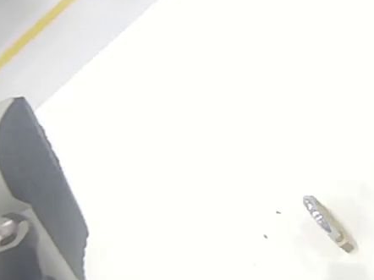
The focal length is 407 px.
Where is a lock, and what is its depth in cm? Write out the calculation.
Position in the image: (327, 225)
Edges: (305, 195), (352, 250)
Size in pixels = sqrt((352 - 305)^2 + (250 - 195)^2) = 72 px
True size ≈ 5.6 cm
Distance = focal length * true size / size in pixels = 407 * 5.6 / 72 = 31.7 cm
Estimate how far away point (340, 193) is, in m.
0.34
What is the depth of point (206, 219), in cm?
38.3
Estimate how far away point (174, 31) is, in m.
0.51
